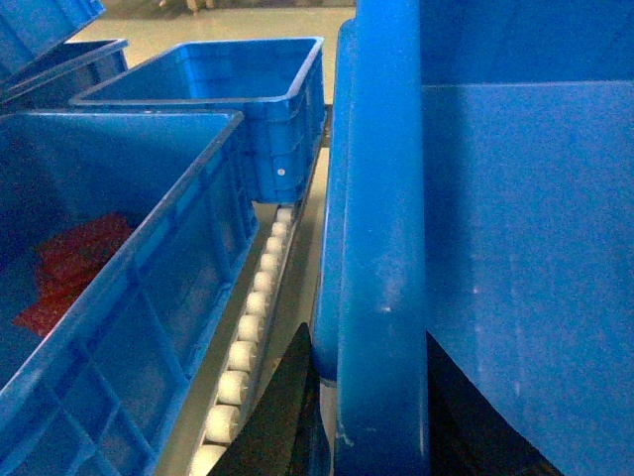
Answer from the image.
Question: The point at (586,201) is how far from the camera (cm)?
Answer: 24.3 centimetres

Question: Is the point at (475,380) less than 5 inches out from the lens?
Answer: No

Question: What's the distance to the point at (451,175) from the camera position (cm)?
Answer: 25.4 centimetres

